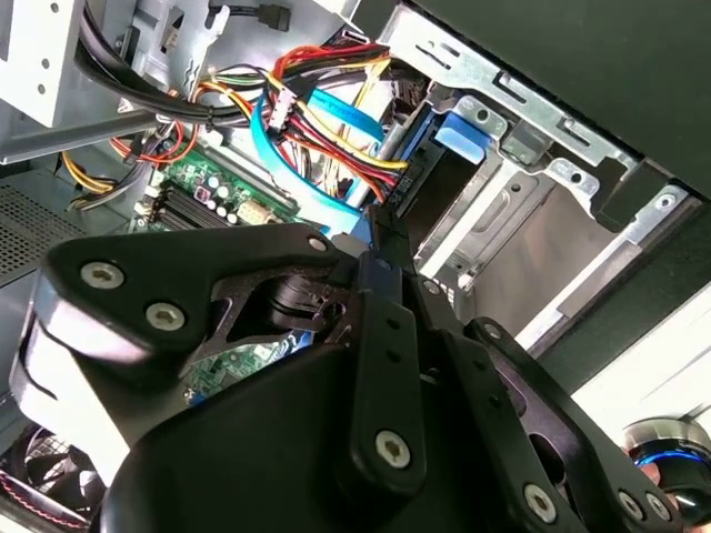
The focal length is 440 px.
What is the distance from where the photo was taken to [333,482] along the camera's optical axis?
2.52 inches

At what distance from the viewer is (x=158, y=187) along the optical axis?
32.6 cm

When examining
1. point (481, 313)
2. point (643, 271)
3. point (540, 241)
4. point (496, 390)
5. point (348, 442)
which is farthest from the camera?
point (481, 313)

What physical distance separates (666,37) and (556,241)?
13.5 centimetres

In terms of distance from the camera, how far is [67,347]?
0.067 m

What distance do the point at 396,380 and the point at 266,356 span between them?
33.5cm

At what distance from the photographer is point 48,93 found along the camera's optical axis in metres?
0.164

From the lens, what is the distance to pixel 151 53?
25.5cm

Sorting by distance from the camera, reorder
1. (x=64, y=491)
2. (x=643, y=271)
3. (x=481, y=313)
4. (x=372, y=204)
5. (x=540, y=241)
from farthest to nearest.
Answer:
(x=64, y=491)
(x=481, y=313)
(x=540, y=241)
(x=372, y=204)
(x=643, y=271)

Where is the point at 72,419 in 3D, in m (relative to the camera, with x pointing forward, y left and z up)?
(0.071, 0.046, -0.025)

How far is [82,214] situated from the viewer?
1.157ft

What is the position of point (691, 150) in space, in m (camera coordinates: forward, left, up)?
(0.116, -0.090, 0.030)

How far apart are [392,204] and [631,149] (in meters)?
0.076

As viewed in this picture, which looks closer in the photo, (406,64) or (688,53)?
(688,53)

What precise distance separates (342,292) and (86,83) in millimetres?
201

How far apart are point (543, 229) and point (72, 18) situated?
246 millimetres

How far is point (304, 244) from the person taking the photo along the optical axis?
0.110 metres

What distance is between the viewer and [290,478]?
62 millimetres

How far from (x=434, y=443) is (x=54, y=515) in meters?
0.348

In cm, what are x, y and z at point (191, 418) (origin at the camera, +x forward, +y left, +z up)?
(6.3, 2.3, -2.2)

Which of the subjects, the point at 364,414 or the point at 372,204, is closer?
the point at 364,414

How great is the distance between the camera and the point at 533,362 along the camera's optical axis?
0.117 metres

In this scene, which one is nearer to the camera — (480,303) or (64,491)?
(480,303)
